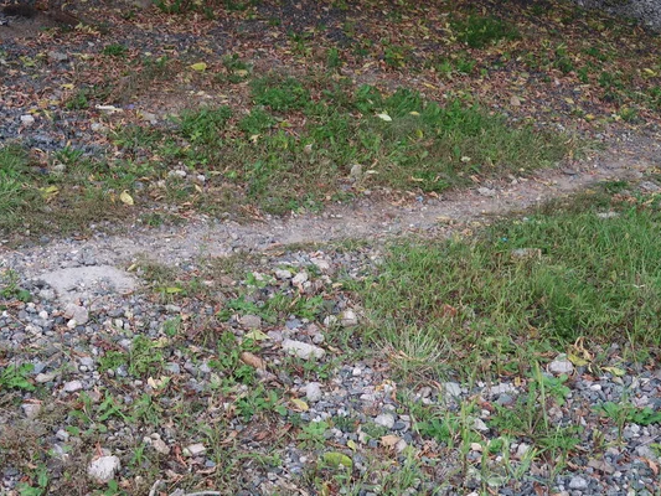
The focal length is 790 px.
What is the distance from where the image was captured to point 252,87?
6771 millimetres

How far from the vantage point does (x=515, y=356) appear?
12.7ft

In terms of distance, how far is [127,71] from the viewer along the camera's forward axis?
668 centimetres

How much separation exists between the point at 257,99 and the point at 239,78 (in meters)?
0.48

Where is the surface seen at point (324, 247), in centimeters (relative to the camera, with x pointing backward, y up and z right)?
(-488, 0, -4)

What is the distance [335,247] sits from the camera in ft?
16.0

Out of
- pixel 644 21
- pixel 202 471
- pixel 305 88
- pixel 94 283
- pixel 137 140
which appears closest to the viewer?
pixel 202 471

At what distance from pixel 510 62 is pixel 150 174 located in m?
4.82

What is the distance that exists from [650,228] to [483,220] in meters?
1.09

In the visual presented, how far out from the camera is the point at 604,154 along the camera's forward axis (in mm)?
7159

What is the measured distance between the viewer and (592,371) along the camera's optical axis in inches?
150

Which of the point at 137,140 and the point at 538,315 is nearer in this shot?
the point at 538,315

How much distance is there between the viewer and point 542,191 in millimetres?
6220

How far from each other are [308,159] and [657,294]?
269 cm

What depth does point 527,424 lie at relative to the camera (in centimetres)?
340

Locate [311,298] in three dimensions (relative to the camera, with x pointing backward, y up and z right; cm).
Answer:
(-422, -27, -10)

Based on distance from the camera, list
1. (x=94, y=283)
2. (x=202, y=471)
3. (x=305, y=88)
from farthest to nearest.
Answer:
(x=305, y=88)
(x=94, y=283)
(x=202, y=471)

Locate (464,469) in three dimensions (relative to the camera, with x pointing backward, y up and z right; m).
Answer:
(-3.16, -0.88, 0.53)

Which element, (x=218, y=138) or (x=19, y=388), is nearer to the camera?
(x=19, y=388)

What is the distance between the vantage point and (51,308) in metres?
3.87

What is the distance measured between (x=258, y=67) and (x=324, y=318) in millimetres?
3766

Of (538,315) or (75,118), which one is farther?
(75,118)

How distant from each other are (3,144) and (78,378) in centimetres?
270
